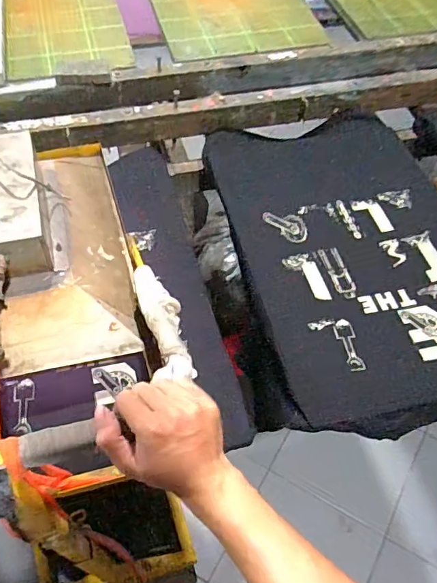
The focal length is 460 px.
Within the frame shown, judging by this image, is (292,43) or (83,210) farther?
(292,43)

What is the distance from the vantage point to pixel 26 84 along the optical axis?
1006mm

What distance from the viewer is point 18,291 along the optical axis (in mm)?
600

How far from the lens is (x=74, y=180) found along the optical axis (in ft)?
2.44

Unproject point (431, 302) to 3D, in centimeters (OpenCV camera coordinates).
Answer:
(34.0, 2.8, 77.9)

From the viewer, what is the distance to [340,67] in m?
1.14

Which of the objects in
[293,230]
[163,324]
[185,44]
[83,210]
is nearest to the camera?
[163,324]

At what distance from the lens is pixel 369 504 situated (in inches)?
67.69

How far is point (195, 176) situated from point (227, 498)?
76.1 cm

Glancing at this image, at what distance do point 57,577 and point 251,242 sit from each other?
3.432 ft

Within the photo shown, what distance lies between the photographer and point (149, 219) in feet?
3.29

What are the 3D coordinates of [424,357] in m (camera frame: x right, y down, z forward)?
(0.311, 0.110, 0.725)

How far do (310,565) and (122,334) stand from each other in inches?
14.64

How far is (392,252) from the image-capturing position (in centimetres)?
84.1

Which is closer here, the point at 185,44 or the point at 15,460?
the point at 15,460

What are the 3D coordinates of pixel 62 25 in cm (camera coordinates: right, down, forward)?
(-40.3, -65.4, 126.1)

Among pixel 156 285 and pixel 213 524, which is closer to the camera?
pixel 213 524

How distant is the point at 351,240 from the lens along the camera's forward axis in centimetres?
85.5

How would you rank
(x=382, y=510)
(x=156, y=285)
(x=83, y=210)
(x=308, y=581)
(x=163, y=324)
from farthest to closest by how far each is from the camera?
1. (x=382, y=510)
2. (x=83, y=210)
3. (x=156, y=285)
4. (x=163, y=324)
5. (x=308, y=581)

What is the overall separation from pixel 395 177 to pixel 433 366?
1.464ft

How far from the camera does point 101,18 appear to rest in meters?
1.28

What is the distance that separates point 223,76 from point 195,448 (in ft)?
3.04

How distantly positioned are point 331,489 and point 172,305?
59.80 inches
